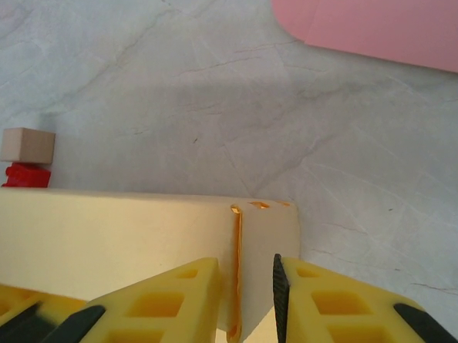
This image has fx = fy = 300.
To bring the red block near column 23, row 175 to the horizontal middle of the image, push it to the right.
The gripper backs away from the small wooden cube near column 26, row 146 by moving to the right.
